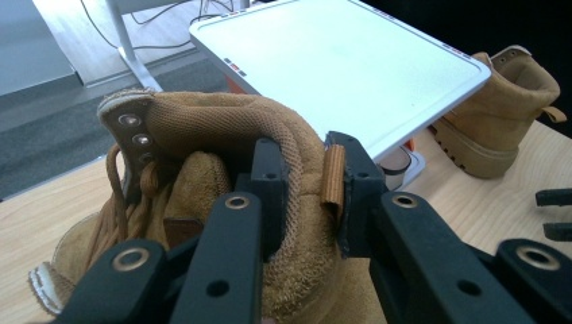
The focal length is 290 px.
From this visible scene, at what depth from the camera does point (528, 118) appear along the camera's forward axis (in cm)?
37.5

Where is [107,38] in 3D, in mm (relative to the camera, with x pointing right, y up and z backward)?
(-1020, 705, -1659)

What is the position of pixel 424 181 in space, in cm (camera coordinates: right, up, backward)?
(20.5, -2.9, -43.1)

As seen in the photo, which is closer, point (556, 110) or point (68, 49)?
point (556, 110)

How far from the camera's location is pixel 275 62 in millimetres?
293

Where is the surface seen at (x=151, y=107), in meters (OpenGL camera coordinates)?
(-0.051, 0.021, -0.110)

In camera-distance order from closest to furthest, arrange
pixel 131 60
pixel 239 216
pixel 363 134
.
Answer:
1. pixel 239 216
2. pixel 363 134
3. pixel 131 60

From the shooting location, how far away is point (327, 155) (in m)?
0.095

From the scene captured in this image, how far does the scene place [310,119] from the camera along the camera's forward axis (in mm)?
244

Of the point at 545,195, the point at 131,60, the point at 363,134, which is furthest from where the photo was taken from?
the point at 131,60

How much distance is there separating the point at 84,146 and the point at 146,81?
43.7cm

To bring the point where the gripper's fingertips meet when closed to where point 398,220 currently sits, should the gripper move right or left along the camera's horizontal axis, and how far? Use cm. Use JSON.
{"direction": "right", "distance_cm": 2.2}

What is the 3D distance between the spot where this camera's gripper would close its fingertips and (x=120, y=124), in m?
0.067

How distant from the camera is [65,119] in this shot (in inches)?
51.13

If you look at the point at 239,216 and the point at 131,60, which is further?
the point at 131,60

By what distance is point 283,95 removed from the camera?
0.262 metres

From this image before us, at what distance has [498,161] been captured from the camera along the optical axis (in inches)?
16.33

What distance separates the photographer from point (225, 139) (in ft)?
0.369

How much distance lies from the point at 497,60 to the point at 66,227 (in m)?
0.617

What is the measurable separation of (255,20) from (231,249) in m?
0.341

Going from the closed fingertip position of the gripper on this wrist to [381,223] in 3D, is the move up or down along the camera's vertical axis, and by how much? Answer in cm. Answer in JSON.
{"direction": "down", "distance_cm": 2.0}

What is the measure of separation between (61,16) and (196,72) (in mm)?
1023

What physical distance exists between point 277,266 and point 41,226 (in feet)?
1.284

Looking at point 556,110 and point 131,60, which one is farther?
point 131,60

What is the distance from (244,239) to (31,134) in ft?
5.231

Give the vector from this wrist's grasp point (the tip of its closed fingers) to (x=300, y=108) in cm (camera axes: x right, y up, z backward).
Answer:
(0.8, 4.1, -14.3)

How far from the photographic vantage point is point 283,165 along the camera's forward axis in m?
0.093
